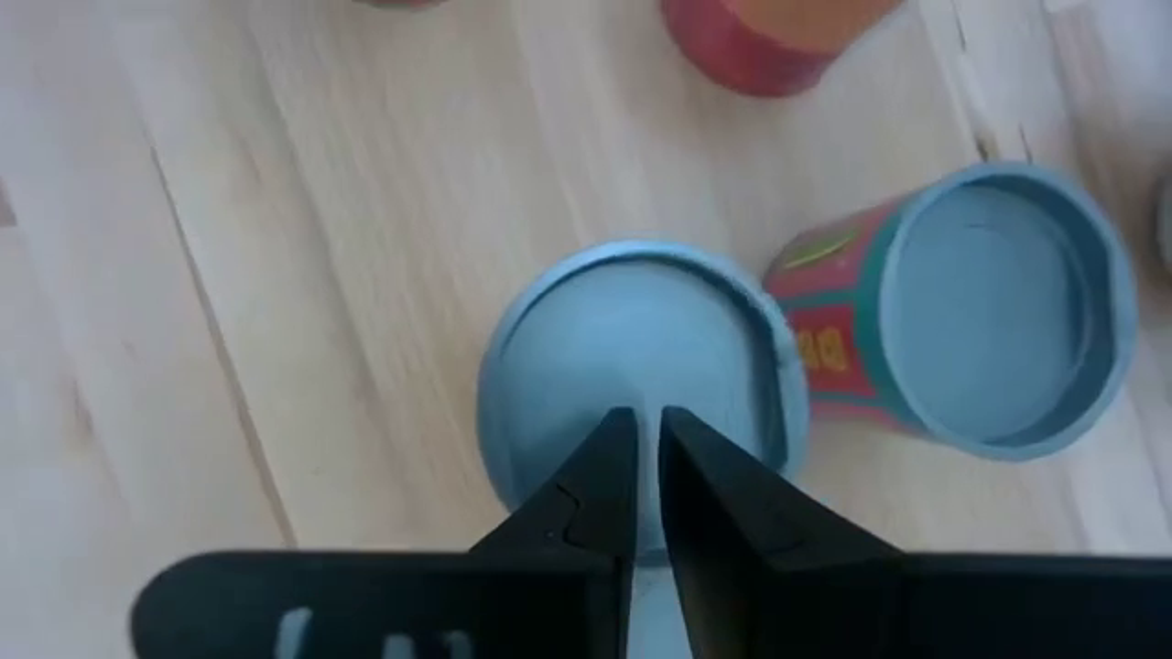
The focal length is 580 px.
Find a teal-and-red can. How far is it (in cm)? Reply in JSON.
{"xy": [954, 295], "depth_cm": 13.1}
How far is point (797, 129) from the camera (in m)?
0.213
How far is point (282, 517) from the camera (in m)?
0.193
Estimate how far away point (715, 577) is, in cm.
7.6
